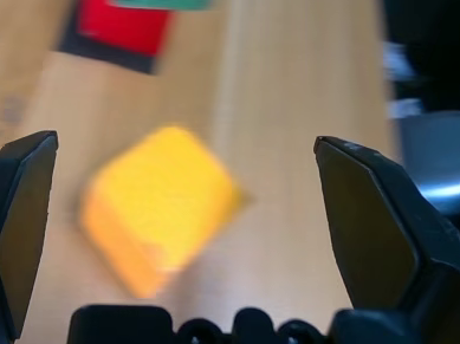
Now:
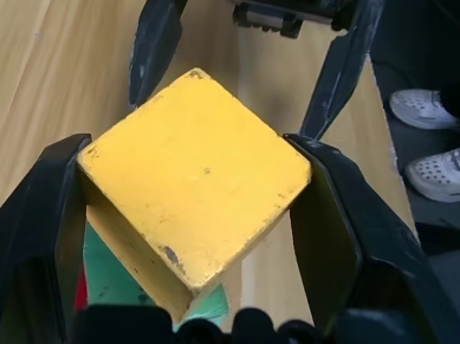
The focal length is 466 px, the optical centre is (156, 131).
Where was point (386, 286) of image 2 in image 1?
on the gripper
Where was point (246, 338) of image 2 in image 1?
on the gripper
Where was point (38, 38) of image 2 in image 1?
out of view
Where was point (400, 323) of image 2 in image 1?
on the gripper
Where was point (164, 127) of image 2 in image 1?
moved
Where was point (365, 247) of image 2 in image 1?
on the gripper
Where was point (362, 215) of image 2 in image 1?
on the gripper
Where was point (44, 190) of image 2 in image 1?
on the gripper
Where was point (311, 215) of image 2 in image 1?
on the gripper
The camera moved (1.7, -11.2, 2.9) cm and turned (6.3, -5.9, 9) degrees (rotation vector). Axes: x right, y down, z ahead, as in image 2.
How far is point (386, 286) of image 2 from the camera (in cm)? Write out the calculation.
Match in image 1: it moves with the camera, so can't triangulate
Estimated depth ≈ 7.5 cm
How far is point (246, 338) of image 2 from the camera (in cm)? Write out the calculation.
Match in image 1: it moves with the camera, so can't triangulate
Estimated depth ≈ 6.0 cm
